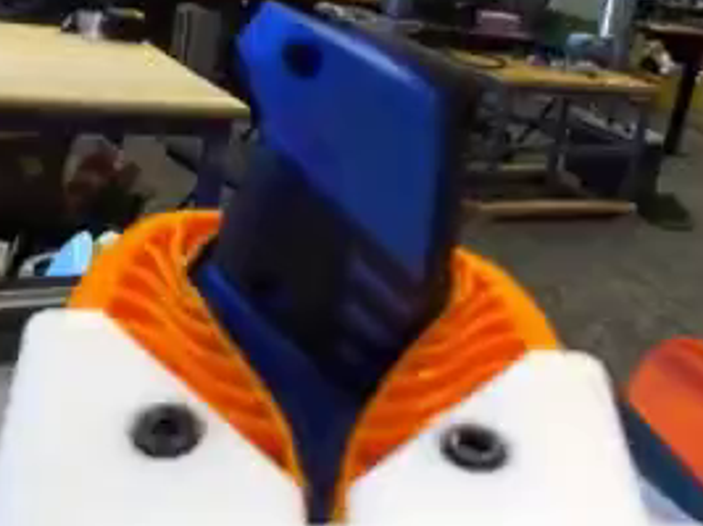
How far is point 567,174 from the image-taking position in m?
4.237

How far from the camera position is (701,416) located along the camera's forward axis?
2.375 feet

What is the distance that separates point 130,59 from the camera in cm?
249.4

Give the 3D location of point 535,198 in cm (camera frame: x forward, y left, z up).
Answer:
(400.8, -75.6, 27.2)

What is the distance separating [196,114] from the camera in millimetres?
2157

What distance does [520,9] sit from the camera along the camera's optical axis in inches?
170.61

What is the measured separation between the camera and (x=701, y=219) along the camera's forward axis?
13.988ft

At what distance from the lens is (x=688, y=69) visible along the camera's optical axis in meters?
4.733

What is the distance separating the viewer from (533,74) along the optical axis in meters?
3.764

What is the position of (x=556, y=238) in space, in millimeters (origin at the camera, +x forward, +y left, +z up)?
(3678, -769, 100)

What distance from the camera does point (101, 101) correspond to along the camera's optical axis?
2.041 metres
